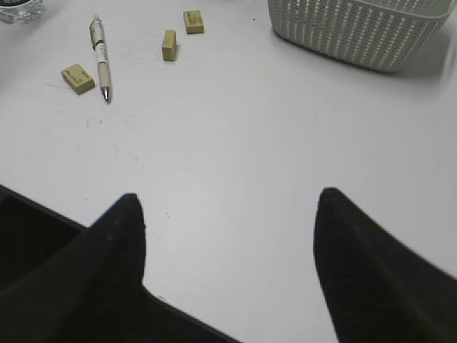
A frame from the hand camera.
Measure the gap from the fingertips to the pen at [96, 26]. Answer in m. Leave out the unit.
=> 0.450
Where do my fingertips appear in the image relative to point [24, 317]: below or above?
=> above
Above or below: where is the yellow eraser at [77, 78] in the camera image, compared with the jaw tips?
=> above
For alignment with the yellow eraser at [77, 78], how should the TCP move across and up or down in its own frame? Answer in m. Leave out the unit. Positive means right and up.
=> [-0.159, -0.060]
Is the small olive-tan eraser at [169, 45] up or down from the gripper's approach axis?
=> down
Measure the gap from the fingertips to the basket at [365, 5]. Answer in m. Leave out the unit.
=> 0.363
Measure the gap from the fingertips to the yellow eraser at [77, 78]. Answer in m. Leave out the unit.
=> 0.379
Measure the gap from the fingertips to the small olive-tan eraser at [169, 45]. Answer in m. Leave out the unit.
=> 0.384
